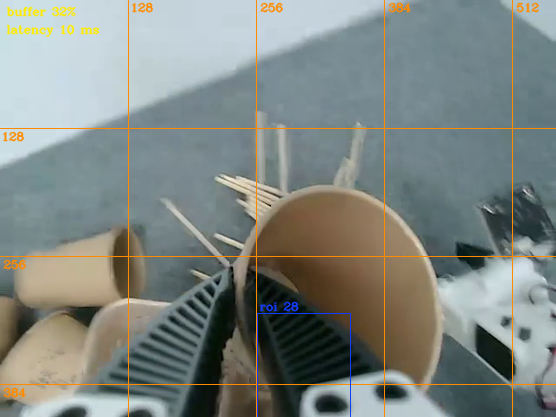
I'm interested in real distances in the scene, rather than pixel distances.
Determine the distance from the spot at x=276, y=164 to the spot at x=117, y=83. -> 23.0 cm
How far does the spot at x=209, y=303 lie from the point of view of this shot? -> 10.9 cm
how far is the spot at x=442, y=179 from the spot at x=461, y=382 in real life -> 24.5 cm
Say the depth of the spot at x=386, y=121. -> 55.6 cm
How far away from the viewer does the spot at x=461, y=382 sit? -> 38.7 cm
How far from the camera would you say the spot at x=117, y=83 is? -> 51.4 cm
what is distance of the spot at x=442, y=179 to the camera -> 51.2 cm
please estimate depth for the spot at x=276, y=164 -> 52.0 cm
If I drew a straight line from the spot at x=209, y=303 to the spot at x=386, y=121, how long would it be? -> 50.2 cm
